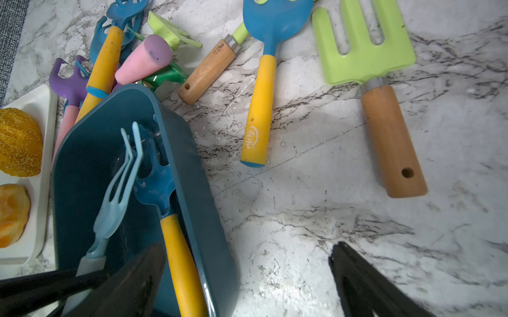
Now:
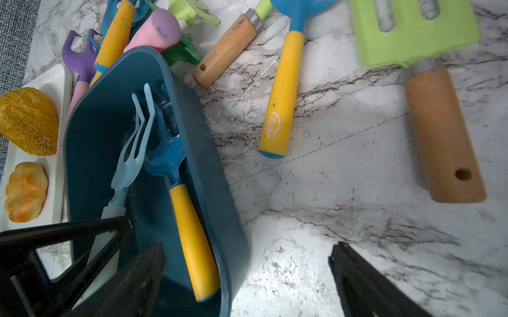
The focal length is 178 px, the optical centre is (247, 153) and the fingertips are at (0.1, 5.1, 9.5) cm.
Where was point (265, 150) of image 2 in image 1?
[246, 161]
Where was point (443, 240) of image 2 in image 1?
[401, 231]
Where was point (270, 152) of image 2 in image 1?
[251, 162]
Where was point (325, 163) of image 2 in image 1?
[300, 169]
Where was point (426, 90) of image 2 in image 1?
[376, 104]
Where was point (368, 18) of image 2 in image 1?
[329, 43]
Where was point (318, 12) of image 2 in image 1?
[287, 38]
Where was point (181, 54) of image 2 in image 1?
[168, 74]
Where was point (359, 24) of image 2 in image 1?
[322, 48]
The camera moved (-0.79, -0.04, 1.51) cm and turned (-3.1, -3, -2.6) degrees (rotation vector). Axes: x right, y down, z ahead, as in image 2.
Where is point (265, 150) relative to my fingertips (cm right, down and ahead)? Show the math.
Match in image 1: (246, 161)
Lens distortion: small
With the camera's turn undone = (246, 161) rotated by (3.1, 3, 2.6) degrees = (255, 152)
Shift in x = 255 - 265 = -10 px
Pixels from centre = 255 - 247 = 8 px
Depth = (focal length * move right - pixels from centre * move ahead) / shift = (178 * (-0.79) - 8 * 1.51) / (-10) = (-140.62 - 12.08) / (-10) = -152.7 / (-10) = 15.3 cm
Right of the camera = (x - centre x) * depth / focal length = (265 - 247) * 15.3 / 178 = 1.5 cm
Down from the camera = (y - centre y) * depth / focal length = (150 - 153) * 15.3 / 178 = -0.3 cm
Offset = (right, down, depth) - fingertips = (1.5, -0.3, 15.3) - (0.1, 5.1, 9.5) = (1.4, -5.4, 5.8) cm
Between the fingers? no
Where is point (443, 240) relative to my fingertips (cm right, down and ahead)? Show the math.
Match in image 1: (401, 231)
Lens distortion: small
With the camera's turn undone = (401, 231) rotated by (3.1, 3, 2.6) degrees = (410, 230)
Shift in x = 410 - 443 = -33 px
Pixels from centre = 410 - 247 = 163 px
Depth = (focal length * move right - pixels from centre * move ahead) / shift = (178 * (-0.79) - 163 * 1.51) / (-33) = (-140.62 - 246.13) / (-33) = -386.75 / (-33) = 11.7 cm
Right of the camera: about 12.9 cm
Down from the camera: about 5.3 cm
Offset = (right, down, depth) - fingertips = (12.9, 5.3, 11.7) - (0.1, 5.1, 9.5) = (12.8, 0.2, 2.2) cm
Between the fingers? no
